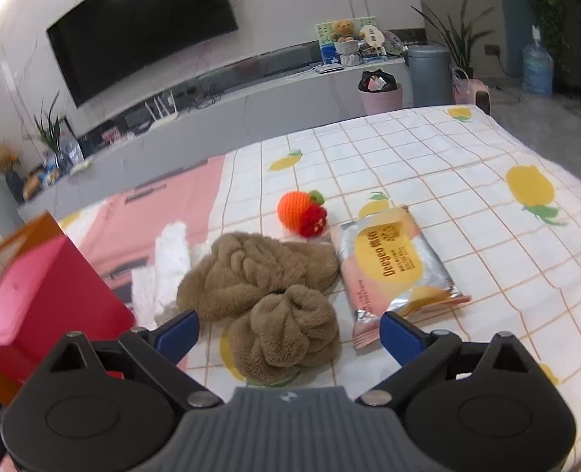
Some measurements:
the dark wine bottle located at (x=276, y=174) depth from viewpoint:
not in view
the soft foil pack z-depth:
21 centimetres
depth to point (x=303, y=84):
147 centimetres
